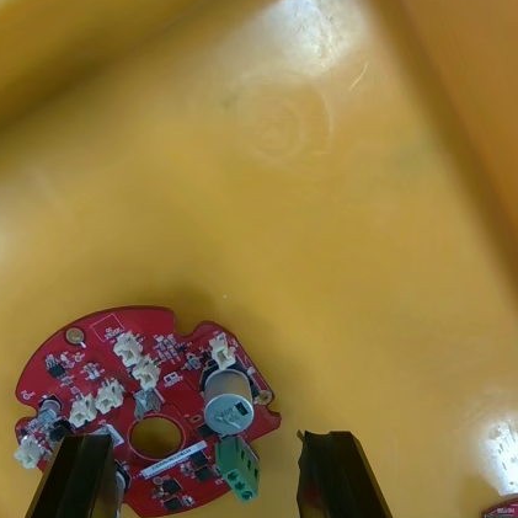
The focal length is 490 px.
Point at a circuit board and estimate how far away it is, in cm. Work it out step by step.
Location: (87, 373)
Endpoints: (32, 356), (220, 438)
Size in the image = sqrt((220 - 32)**2 + (438 - 356)**2) = 205 px
Physical size ~ 7.4 cm
Distance from the camera = focal length * physical size / size in the image = 490 * 7.4 / 205 = 17.7 cm
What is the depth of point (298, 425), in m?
0.18
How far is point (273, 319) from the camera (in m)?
0.17
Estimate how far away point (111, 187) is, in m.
0.17
